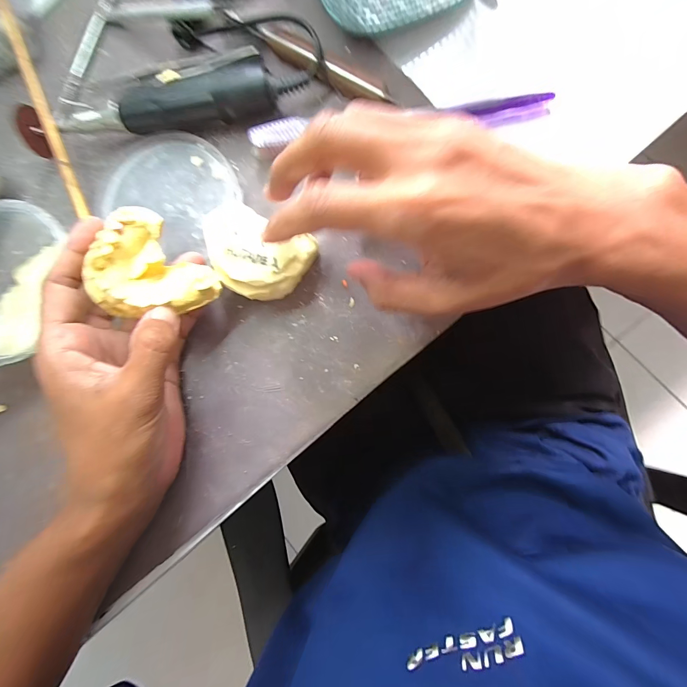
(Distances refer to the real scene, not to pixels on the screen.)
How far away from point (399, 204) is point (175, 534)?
24.9 centimetres

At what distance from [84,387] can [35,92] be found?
0.219m

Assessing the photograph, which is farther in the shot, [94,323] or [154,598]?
[154,598]

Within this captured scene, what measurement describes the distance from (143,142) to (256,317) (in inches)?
6.08

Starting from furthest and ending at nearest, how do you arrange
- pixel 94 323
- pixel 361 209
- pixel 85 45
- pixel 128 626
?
pixel 128 626 > pixel 85 45 > pixel 94 323 > pixel 361 209

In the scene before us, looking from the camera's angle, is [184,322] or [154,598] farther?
[154,598]

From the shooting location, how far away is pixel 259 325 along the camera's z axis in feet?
0.762

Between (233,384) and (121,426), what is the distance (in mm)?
73

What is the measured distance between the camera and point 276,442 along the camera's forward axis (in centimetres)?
22.5

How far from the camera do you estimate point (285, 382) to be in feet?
0.752

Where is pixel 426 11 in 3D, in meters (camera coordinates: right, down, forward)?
(0.051, -0.205, 0.212)

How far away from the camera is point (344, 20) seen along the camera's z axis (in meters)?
0.208

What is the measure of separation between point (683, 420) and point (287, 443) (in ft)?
2.516

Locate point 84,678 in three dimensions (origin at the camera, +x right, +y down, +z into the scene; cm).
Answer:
(-34.7, 45.0, 46.2)

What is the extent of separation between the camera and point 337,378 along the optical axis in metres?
0.224

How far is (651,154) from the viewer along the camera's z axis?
3.439 feet

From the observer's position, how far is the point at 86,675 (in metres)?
0.464

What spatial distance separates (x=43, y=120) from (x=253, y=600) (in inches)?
18.32

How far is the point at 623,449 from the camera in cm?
37.5

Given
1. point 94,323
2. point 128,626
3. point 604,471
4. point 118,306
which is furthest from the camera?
point 128,626

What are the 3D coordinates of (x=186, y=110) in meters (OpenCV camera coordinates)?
(-0.104, -0.154, 0.227)

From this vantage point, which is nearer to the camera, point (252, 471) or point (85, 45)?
point (252, 471)

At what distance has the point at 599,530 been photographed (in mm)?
287
